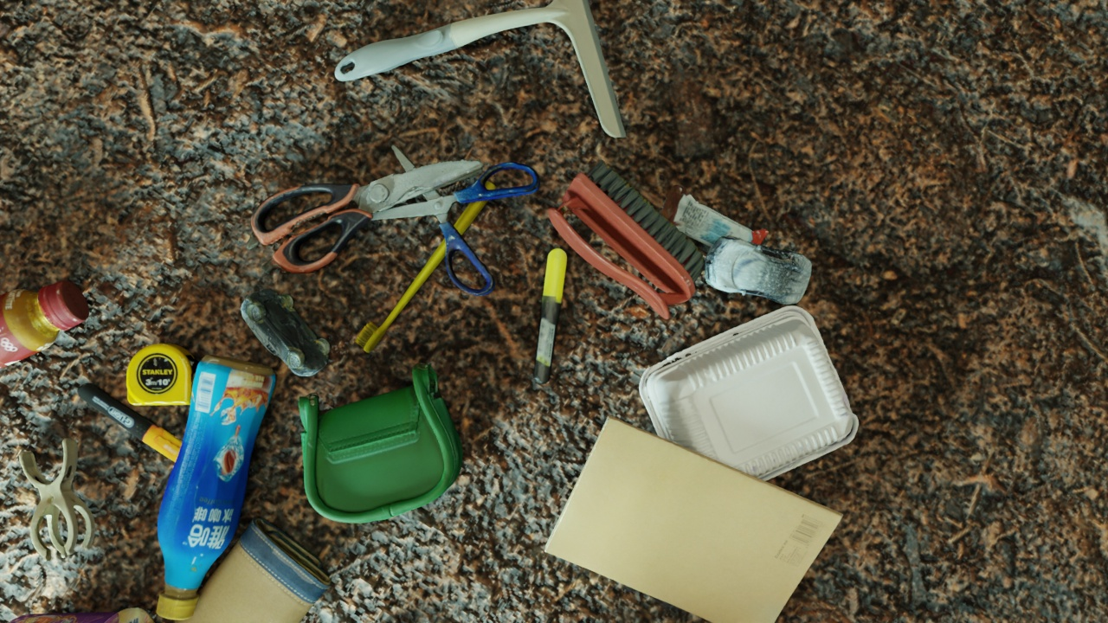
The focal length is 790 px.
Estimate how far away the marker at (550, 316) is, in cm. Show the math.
Edges: (559, 248), (541, 384)
Actual size parallel to the image plane ≈ 12.4 cm
Size in the image = √((559 - 541)² + (384 - 248)²) = 137 px
Depth = focal length × actual size / size in the image = 790 × 12.4 / 137 = 71.5 cm
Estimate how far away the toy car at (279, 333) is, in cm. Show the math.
Edges: (252, 292), (318, 372)
Actual size parallel to the image plane ≈ 9.1 cm
Size in the image = √((318 - 252)² + (372 - 292)²) = 104 px
Depth = focal length × actual size / size in the image = 790 × 9.1 / 104 = 69.1 cm
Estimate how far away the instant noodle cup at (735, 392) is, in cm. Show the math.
Edges: (656, 433), (830, 357)
Actual size parallel to the image plane ≈ 16.7 cm
Size in the image = √((830 - 656)² + (433 - 357)²) = 190 px
Depth = focal length × actual size / size in the image = 790 × 16.7 / 190 = 69.4 cm
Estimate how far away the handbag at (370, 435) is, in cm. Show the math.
Edges: (303, 481), (459, 438)
Actual size parallel to the image plane ≈ 13.9 cm
Size in the image = √((459 - 303)² + (481 - 438)²) = 162 px
Depth = focal length × actual size / size in the image = 790 × 13.9 / 162 = 67.8 cm
